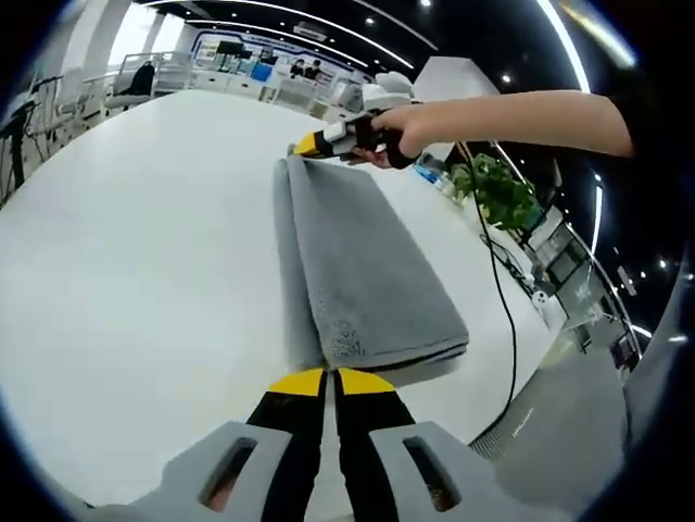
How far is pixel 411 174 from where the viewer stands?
84.6cm

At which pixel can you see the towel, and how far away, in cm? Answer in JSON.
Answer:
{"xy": [363, 266], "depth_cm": 19.5}

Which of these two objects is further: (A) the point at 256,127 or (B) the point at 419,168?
(B) the point at 419,168

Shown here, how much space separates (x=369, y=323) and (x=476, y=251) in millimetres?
520

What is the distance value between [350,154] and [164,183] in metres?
0.248

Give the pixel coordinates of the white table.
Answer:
(129, 273)

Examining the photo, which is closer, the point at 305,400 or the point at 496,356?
the point at 305,400

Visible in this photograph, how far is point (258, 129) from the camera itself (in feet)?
1.491

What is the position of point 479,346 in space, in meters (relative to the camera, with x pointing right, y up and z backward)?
(0.182, -0.105, -0.245)

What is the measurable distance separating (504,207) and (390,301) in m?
0.757

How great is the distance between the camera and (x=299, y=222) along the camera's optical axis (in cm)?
20.8

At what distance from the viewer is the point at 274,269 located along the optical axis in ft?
0.616

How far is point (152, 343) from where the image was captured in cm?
9.9

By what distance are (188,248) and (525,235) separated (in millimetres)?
2352

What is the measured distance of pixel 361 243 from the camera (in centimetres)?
23.1

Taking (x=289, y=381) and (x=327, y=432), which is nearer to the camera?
(x=289, y=381)

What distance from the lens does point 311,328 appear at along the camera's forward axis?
6.40 inches

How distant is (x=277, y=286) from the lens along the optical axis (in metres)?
0.177

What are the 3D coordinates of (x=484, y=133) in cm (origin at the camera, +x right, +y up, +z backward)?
(15.4, 13.9, -17.7)
